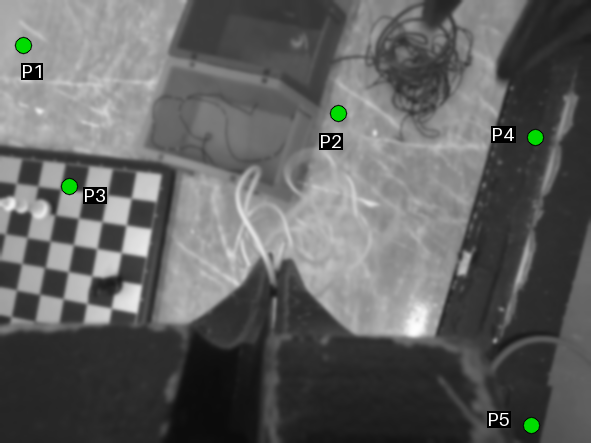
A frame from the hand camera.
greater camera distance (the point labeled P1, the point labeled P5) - the point labeled P1
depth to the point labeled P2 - 17.9 inches
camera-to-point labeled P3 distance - 19.0 inches
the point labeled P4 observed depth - 16.3 inches
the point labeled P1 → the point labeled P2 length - 19.4 inches
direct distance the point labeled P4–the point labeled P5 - 12.5 inches
